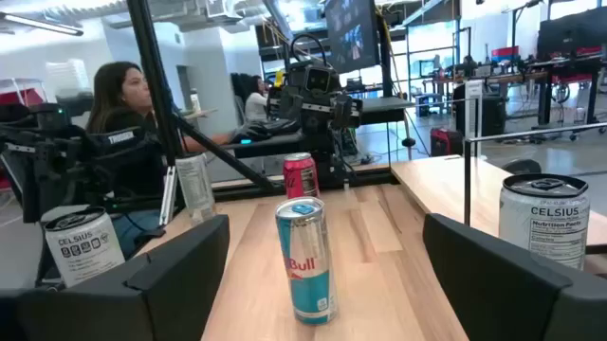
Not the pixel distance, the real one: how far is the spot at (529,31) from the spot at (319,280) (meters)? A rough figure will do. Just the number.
5.4

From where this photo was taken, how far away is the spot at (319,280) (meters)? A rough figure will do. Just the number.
0.3

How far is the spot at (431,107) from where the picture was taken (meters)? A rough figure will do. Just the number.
4.6

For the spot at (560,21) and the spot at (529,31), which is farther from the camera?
spot at (529,31)

